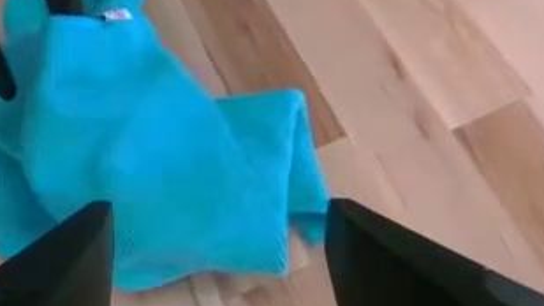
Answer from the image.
From the lens, the spot at column 175, row 238 is about 21.4 cm away.
The spot at column 532, row 57 appears at a camera distance of 30.7 cm.
The depth of the spot at column 122, row 34 is 21.6 cm.
The estimated distance from the spot at column 532, row 57 to the spot at column 122, row 34 is 20.7 cm.
From the viewpoint of this photo, the spot at column 340, row 155 is 28.7 cm away.
